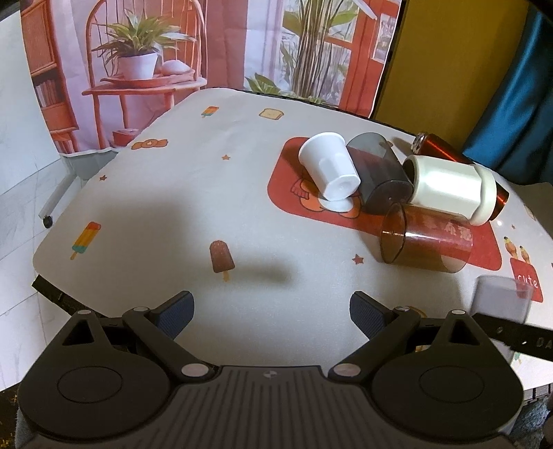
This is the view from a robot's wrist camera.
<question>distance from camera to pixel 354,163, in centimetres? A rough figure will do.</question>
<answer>about 30cm</answer>
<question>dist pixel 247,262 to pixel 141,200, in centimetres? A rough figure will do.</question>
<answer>about 15cm</answer>
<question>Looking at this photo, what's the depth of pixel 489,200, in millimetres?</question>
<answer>about 249mm</answer>
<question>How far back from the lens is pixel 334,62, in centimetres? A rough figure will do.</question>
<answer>about 55cm</answer>
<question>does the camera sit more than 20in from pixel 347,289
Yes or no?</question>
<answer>no</answer>
